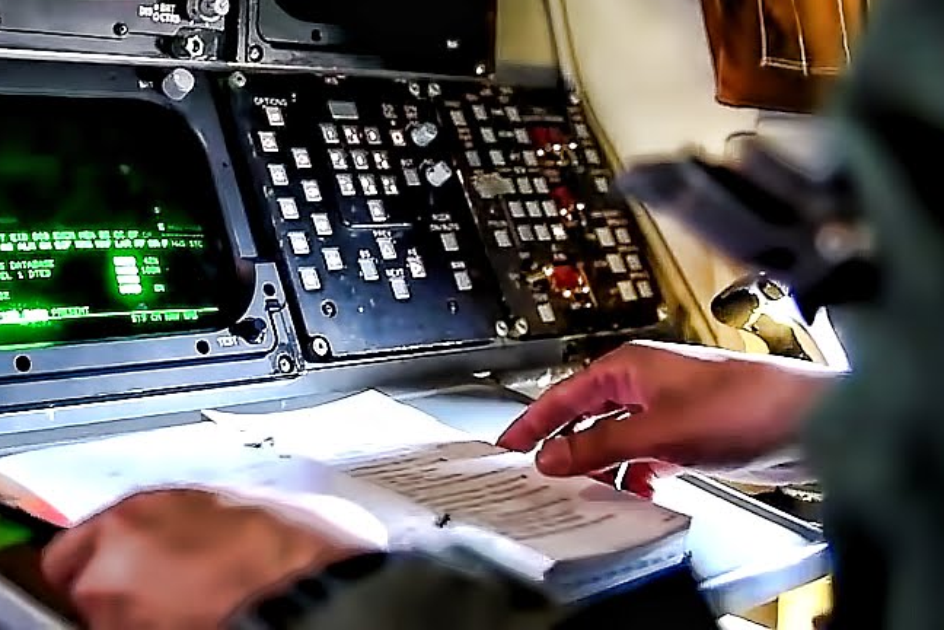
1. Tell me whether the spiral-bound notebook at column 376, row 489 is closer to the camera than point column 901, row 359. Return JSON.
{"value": false}
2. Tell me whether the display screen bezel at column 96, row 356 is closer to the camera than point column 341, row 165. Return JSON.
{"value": true}
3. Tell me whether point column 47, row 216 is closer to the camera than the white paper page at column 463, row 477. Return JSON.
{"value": false}
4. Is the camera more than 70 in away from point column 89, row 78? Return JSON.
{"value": false}
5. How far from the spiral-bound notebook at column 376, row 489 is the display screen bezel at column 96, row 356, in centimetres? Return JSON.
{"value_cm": 25.4}
